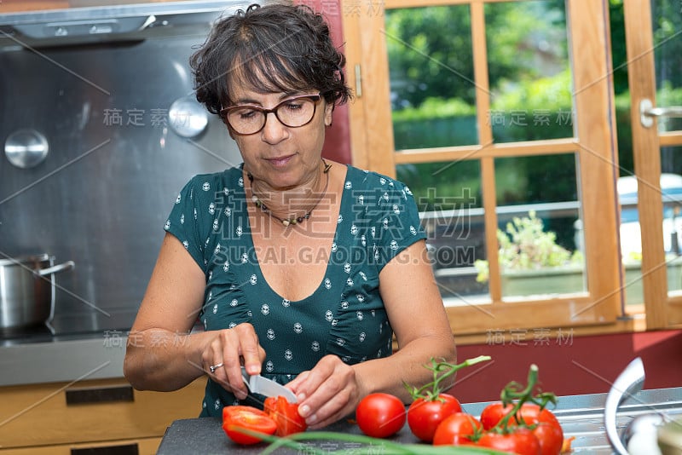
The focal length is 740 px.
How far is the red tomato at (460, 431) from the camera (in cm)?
75.7
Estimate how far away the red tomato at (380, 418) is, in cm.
87.3
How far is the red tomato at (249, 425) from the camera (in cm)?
85.1
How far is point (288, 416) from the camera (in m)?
0.891
